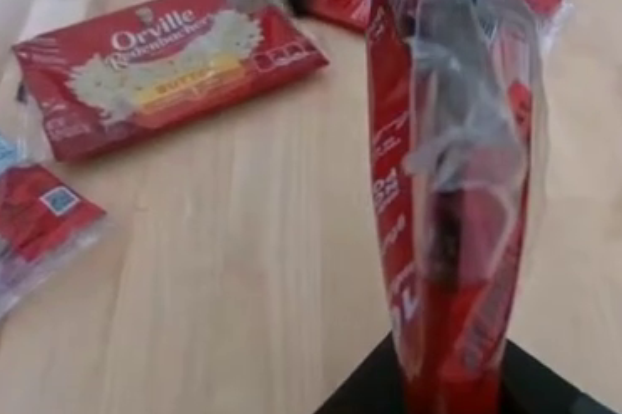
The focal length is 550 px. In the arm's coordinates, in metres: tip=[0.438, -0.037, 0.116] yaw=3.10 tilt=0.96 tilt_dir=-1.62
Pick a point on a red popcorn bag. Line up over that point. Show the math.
Red popcorn bag: pixel (133, 72)
Going straight down, the gripper lands at: (432, 347)
Offset right in the image ≈ -0.146 m
Offset up in the image ≈ 0.203 m
Image right, in the arm's axes = (cos(yaw), sin(yaw)) = (cos(3.10), sin(3.10)) = (-0.999, 0.042)
Image up, in the arm's axes = (-sin(yaw), cos(yaw)) = (-0.042, -0.999)
Move = offset right × image right + offset up × image up = -0.146 × (-0.999, 0.042) + 0.203 × (-0.042, -0.999) = (0.137, -0.209) m
Goal = tip + move = (0.438, -0.037) + (0.137, -0.209) = (0.575, -0.246) m
Distance to move = √(0.137² + (-0.209)²) = 0.250 m
Lined up already (within 0.02 m)? 0.250 ≥ 0.02, so no
